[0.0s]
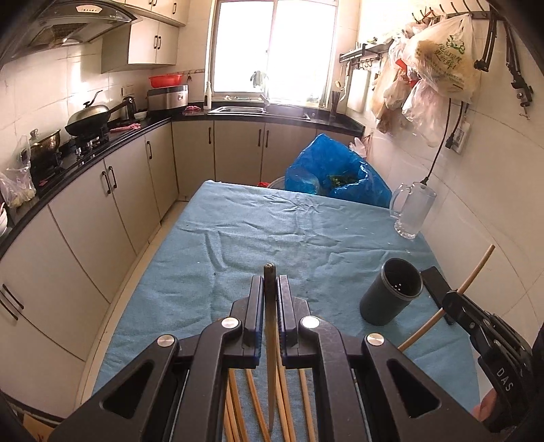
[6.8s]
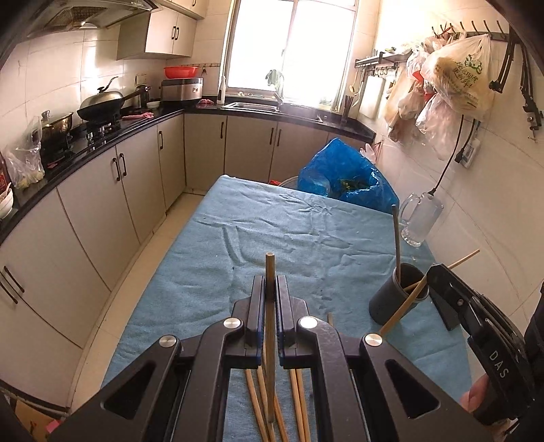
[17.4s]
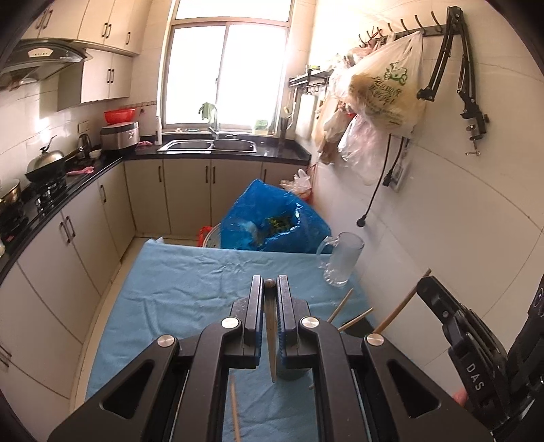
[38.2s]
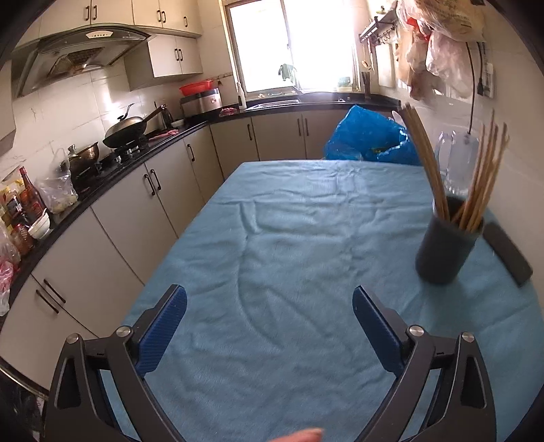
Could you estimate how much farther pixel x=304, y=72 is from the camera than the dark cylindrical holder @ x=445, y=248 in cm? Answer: Compared with the dark cylindrical holder @ x=445, y=248, pixel x=304, y=72 is farther from the lens by 137.9 cm.
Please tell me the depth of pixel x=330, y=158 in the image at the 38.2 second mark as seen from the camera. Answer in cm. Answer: The picture puts pixel x=330, y=158 in the image at the 38.2 second mark at a depth of 70.1 cm.
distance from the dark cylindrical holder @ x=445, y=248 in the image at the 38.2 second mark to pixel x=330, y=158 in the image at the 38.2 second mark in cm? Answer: Measured in 3D, the distance from the dark cylindrical holder @ x=445, y=248 in the image at the 38.2 second mark to pixel x=330, y=158 in the image at the 38.2 second mark is 58.8 cm.
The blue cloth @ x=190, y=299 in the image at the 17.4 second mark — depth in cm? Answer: Measured from the camera, the blue cloth @ x=190, y=299 in the image at the 17.4 second mark is 48.5 cm away.
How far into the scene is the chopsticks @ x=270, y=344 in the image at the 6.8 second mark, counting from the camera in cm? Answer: The camera is separated from the chopsticks @ x=270, y=344 in the image at the 6.8 second mark by 11.4 cm.
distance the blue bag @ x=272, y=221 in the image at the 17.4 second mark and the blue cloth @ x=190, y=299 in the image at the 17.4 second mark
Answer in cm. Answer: The direct distance between the blue bag @ x=272, y=221 in the image at the 17.4 second mark and the blue cloth @ x=190, y=299 in the image at the 17.4 second mark works out to 56.0 cm.
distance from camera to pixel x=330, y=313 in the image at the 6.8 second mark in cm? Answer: The camera depth at pixel x=330, y=313 in the image at the 6.8 second mark is 33.3 cm.
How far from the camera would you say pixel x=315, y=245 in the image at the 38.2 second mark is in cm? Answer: The picture puts pixel x=315, y=245 in the image at the 38.2 second mark at a depth of 31.2 cm.
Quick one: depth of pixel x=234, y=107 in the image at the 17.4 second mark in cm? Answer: Measured from the camera, pixel x=234, y=107 in the image at the 17.4 second mark is 173.7 cm away.
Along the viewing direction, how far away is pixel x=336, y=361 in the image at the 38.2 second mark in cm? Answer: From the lens, pixel x=336, y=361 in the image at the 38.2 second mark is about 17.5 cm away.
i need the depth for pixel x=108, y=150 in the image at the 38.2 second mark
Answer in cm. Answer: The depth of pixel x=108, y=150 in the image at the 38.2 second mark is 109.1 cm.
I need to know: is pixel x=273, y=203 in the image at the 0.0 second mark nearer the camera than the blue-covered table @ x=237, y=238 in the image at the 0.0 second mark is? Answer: no
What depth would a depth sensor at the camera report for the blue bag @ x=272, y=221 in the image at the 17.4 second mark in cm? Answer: From where the picture was taken, the blue bag @ x=272, y=221 in the image at the 17.4 second mark is about 95.7 cm away.
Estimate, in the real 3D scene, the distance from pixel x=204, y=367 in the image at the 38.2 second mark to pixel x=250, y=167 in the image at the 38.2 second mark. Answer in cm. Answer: The distance of pixel x=204, y=367 in the image at the 38.2 second mark from pixel x=250, y=167 in the image at the 38.2 second mark is about 52.4 cm.
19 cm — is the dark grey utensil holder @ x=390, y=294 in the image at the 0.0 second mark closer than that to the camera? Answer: no
